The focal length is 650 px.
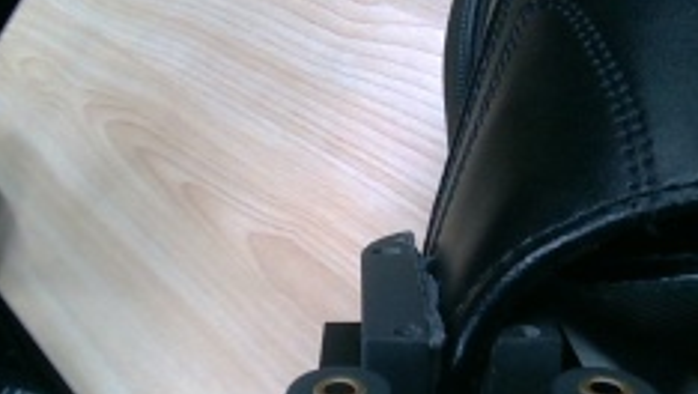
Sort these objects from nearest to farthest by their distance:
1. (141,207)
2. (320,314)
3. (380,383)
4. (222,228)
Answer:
(380,383) < (320,314) < (222,228) < (141,207)

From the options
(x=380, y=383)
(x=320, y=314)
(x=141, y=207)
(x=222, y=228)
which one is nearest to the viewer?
(x=380, y=383)

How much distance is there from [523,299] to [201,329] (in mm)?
259

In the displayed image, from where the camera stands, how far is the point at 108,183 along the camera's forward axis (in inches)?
15.41

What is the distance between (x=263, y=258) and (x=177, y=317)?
59mm

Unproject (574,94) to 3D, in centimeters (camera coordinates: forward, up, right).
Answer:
(8.8, 1.4, 3.1)

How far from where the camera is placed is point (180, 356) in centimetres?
32.0

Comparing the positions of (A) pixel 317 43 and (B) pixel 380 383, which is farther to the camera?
(A) pixel 317 43

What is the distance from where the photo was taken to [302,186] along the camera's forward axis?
1.032 feet

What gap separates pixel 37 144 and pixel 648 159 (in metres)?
0.442

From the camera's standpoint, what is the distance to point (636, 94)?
0.081m

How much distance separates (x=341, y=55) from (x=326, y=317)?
13.1 cm

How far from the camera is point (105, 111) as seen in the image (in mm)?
416

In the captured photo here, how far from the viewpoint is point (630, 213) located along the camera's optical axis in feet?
0.236

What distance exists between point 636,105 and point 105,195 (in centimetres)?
35.8

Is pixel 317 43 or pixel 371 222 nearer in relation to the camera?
pixel 371 222

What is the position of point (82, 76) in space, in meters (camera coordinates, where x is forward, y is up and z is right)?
(0.441, 0.078, -0.174)

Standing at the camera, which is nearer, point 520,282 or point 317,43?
point 520,282

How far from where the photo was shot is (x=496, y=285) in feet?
0.261

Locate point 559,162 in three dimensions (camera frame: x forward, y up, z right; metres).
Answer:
(0.082, 0.004, 0.027)

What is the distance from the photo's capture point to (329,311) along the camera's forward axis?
28.3 centimetres

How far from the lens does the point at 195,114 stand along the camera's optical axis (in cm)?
37.1

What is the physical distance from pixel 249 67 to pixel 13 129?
20.9 centimetres
